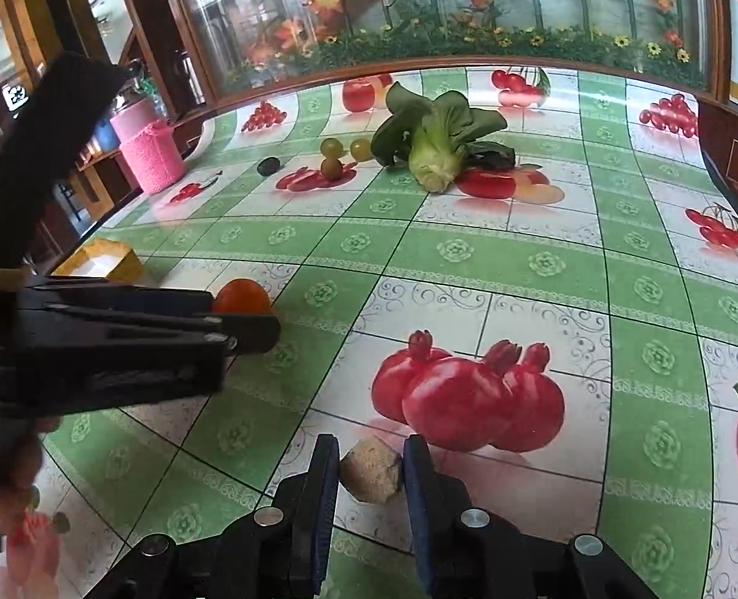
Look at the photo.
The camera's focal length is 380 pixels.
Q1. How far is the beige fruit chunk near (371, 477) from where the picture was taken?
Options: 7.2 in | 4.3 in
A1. 4.3 in

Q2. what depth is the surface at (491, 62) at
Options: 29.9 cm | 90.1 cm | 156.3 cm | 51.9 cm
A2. 90.1 cm

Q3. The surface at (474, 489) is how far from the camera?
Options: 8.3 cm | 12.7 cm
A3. 12.7 cm

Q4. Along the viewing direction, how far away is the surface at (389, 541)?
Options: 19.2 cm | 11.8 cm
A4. 11.8 cm

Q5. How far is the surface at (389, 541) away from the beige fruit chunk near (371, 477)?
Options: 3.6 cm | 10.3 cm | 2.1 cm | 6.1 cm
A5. 3.6 cm

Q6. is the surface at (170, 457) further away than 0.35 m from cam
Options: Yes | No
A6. No

